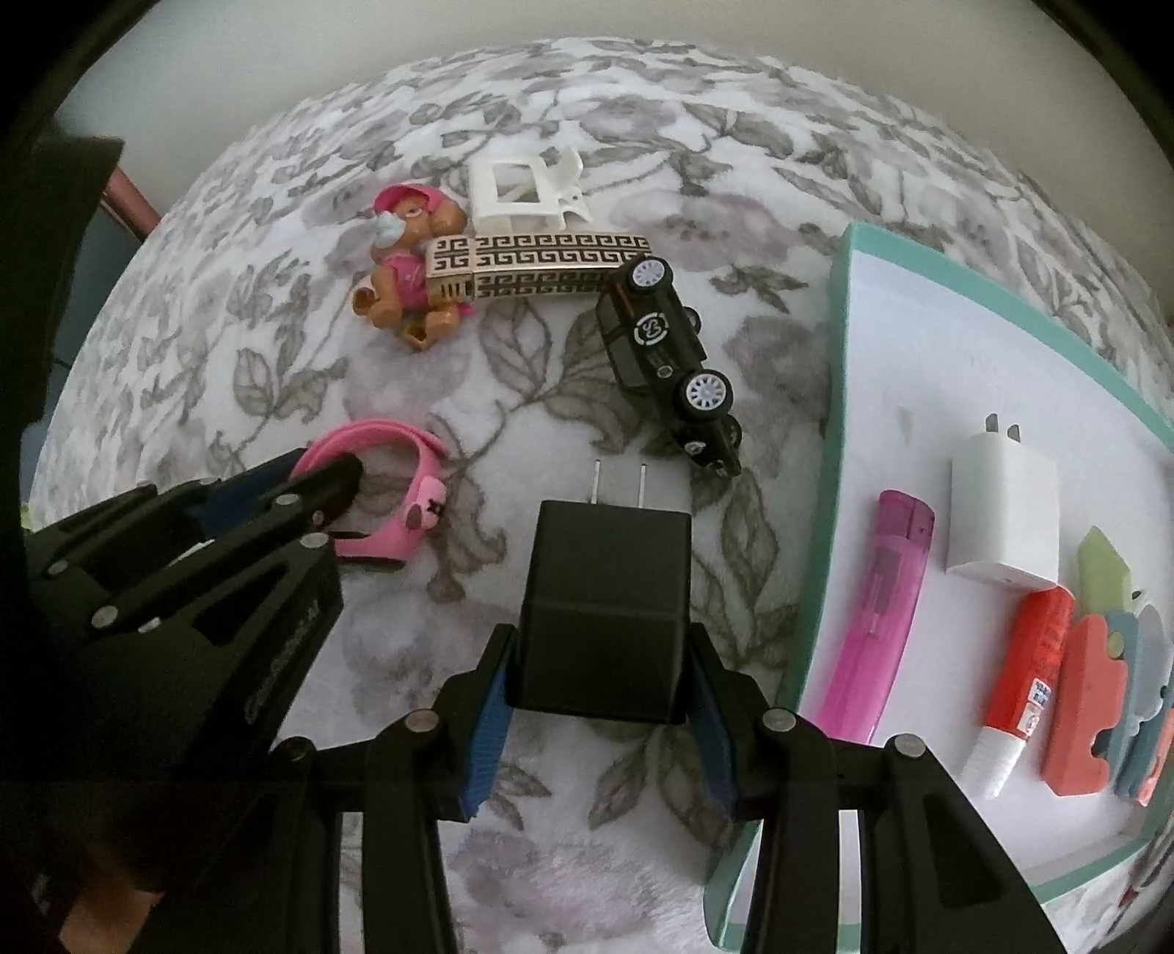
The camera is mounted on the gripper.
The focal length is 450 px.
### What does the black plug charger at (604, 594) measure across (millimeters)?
37 millimeters.

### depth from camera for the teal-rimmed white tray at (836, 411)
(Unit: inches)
4.3 inches.

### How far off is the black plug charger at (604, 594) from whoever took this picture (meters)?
0.099 meters.

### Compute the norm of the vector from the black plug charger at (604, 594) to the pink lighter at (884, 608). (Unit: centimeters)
8.1 centimeters.

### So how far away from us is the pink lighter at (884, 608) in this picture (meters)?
0.108 meters.

